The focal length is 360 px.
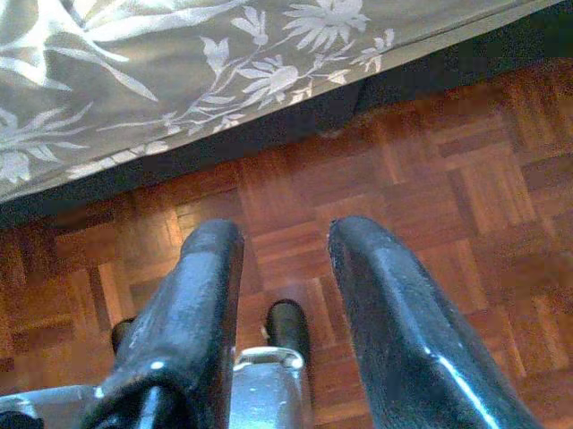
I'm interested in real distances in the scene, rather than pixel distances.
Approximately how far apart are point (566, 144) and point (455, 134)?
0.710ft

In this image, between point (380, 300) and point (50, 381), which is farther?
point (50, 381)

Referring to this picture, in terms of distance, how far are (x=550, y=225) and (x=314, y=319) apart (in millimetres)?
486

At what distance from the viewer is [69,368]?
70.9 cm

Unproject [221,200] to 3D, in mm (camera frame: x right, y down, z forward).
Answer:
(-128, -18, 713)

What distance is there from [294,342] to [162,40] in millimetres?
479

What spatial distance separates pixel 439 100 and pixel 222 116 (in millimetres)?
457

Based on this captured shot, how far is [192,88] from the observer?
0.42m

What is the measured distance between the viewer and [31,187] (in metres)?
0.53

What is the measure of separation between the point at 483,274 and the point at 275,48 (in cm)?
56.6

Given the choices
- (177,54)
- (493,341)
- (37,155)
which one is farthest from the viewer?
(493,341)

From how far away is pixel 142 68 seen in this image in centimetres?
36.6

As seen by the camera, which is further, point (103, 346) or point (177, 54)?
point (103, 346)

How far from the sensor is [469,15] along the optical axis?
17.32 inches

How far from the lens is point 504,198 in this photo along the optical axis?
690mm

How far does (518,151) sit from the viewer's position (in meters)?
0.70

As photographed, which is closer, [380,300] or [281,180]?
[380,300]

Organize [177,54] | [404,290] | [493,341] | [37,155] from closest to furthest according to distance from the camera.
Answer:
[404,290]
[177,54]
[37,155]
[493,341]

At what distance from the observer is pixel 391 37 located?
44.4 centimetres

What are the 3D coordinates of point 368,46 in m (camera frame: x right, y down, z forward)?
(0.102, -0.205, 0.447)

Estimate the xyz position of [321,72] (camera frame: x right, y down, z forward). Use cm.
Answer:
(4.6, -17.7, 46.4)

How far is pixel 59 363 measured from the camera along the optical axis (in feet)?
2.33

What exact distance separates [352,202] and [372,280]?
0.64 metres
